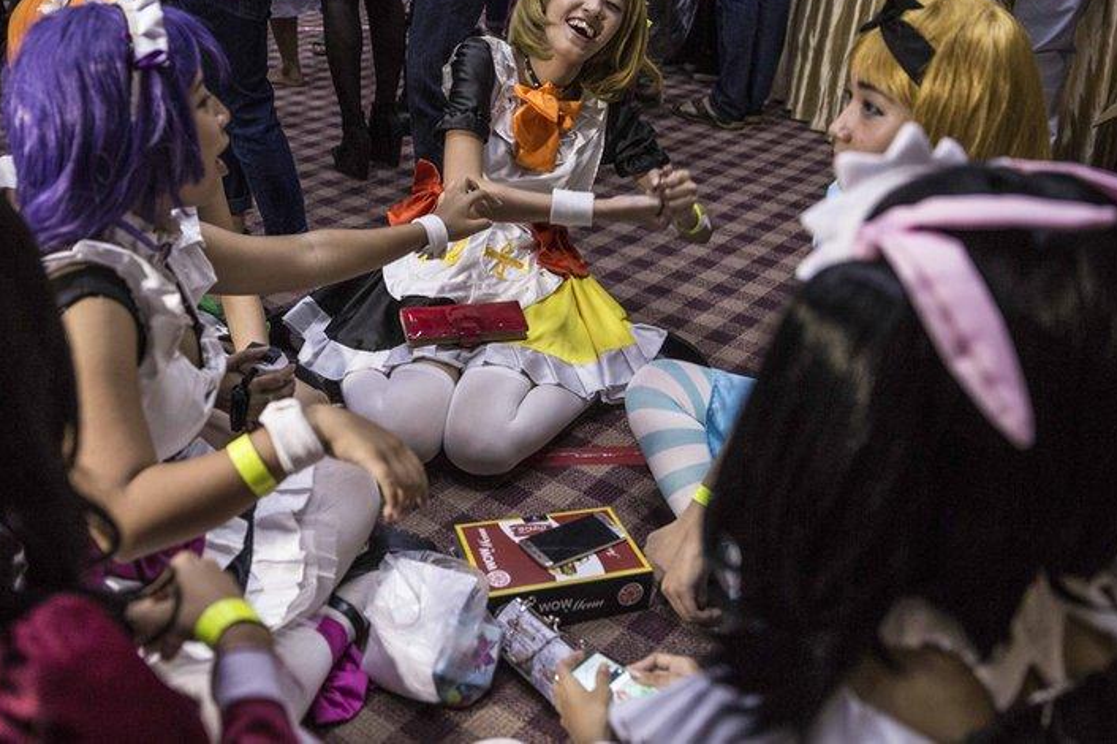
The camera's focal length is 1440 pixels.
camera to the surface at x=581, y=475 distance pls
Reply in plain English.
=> I'd say 7.1 feet.
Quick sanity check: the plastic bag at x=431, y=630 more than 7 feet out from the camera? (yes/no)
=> no
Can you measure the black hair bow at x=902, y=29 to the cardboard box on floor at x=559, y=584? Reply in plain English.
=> About 2.6 feet apart.
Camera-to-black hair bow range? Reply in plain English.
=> The black hair bow sits about 5.7 feet away.
